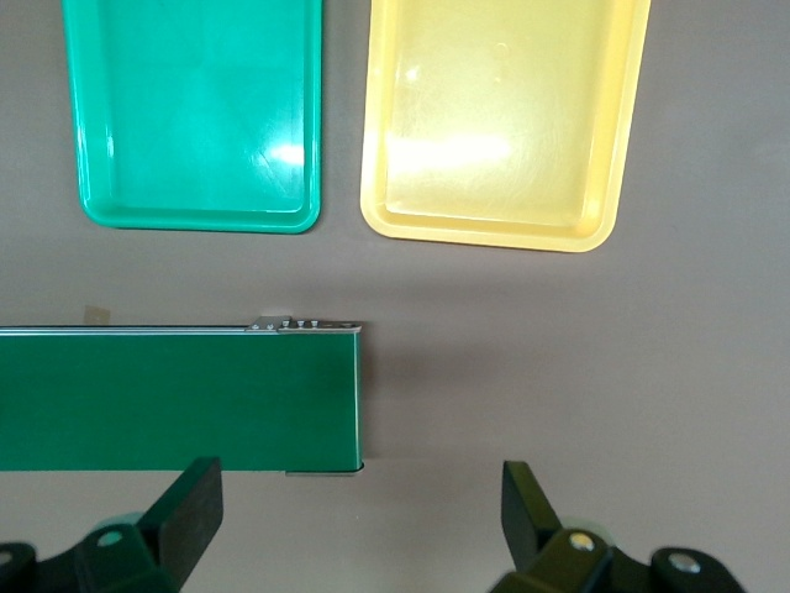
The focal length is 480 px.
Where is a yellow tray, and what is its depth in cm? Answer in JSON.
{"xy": [500, 124], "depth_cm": 50.2}
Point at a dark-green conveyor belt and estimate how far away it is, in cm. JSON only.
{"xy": [174, 395], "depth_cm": 48.6}
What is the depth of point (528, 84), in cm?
49.5
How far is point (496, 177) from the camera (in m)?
0.51
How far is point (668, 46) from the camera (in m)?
0.49
